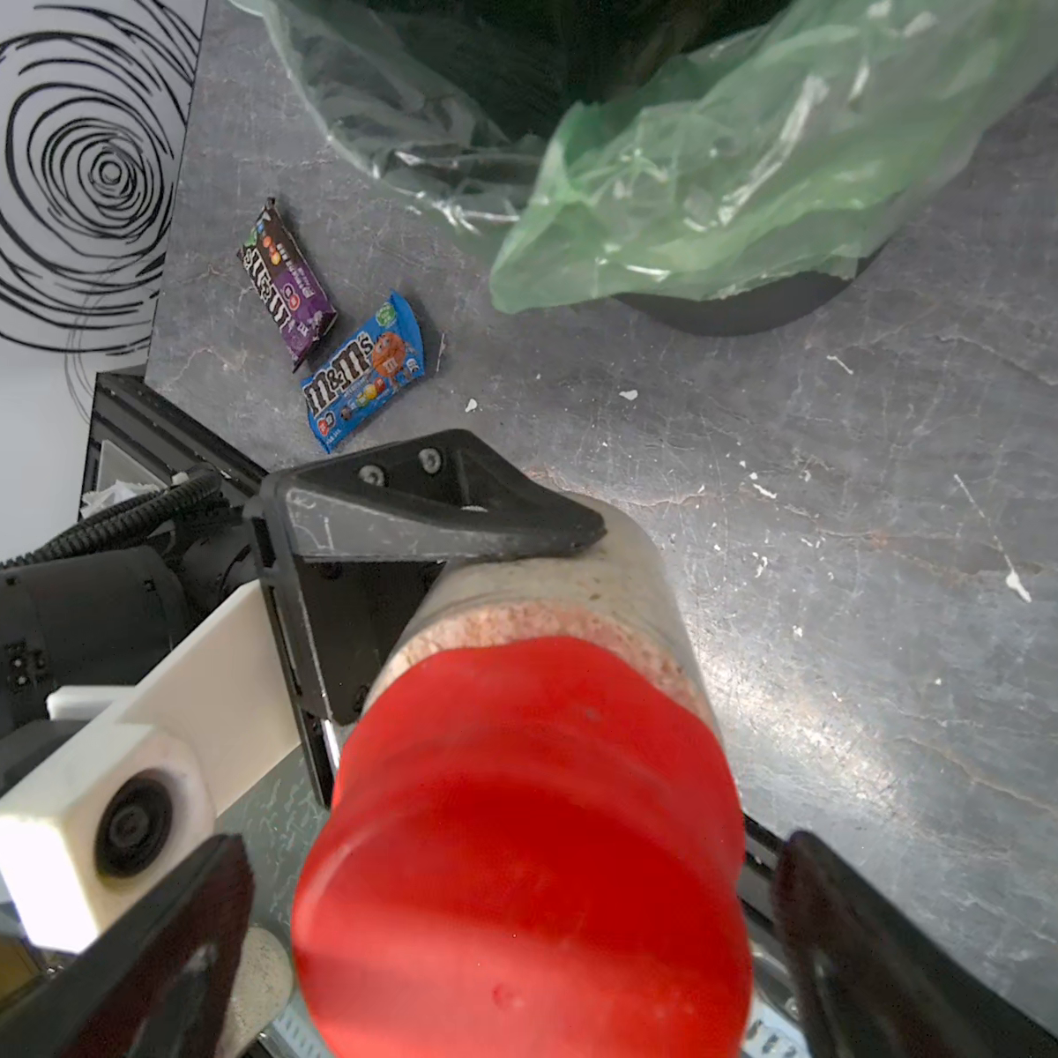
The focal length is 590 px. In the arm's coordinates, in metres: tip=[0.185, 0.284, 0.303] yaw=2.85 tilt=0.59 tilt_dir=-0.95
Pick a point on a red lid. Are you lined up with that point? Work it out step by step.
Red lid: at (521, 912)
Spot straight below the gripper: (516, 864)
Error right in the picture ≈ 0.012 m
Error up in the picture ≈ 0.010 m, after correcting for the viewing angle (in raw pixels, the point is below the landing spot)
Picture right, in the arm's axes = (cos(yaw), sin(yaw)) = (cos(2.85), sin(2.85)) = (-0.958, 0.287)
Picture up, in the arm's axes = (-sin(yaw), cos(yaw)) = (-0.287, -0.958)
Move = error right * picture right + error up * picture up = 0.012 * (-0.958, 0.287) + 0.010 * (-0.287, -0.958) = (-0.014, -0.006) m
New position = tip + move = (0.185, 0.284) + (-0.014, -0.006) = (0.171, 0.278) m
Distance to move = sqrt((-0.014)^2 + (-0.006)^2) = 0.015 m
Lined up (within 0.02 m)? 0.015 < 0.02, so yes
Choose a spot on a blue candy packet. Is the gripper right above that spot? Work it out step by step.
Blue candy packet: at (374, 365)
Spot straight below the gripper: (516, 864)
Error right in the picture ≈ -0.264 m
Error up in the picture ≈ 0.121 m
Picture right, in the arm's axes = (cos(yaw), sin(yaw)) = (cos(2.85), sin(2.85)) = (-0.958, 0.287)
Picture up, in the arm's axes = (-sin(yaw), cos(yaw)) = (-0.287, -0.958)
Move = error right * picture right + error up * picture up = -0.264 * (-0.958, 0.287) + 0.121 * (-0.287, -0.958) = (0.218, -0.192) m
New position = tip + move = (0.185, 0.284) + (0.218, -0.192) = (0.403, 0.092) m
Distance to move = sqrt(0.218^2 + (-0.192)^2) = 0.290 m
Lined up (within 0.02 m)? 0.290 >= 0.02, so no
